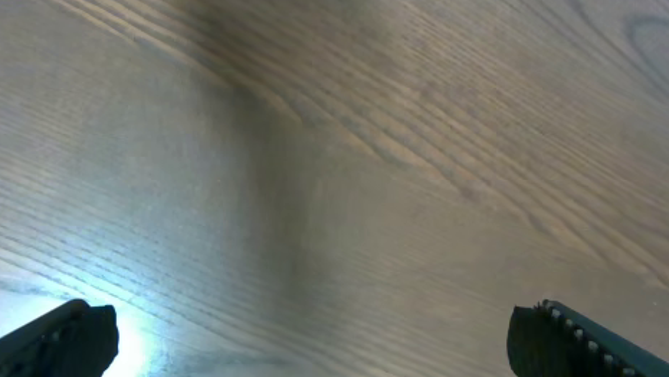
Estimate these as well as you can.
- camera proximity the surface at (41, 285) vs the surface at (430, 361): The surface at (41, 285)
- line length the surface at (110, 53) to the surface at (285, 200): 0.172 meters
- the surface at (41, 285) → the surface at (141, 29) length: 0.198 meters
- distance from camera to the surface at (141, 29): 0.340 meters
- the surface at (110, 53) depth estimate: 0.332 meters
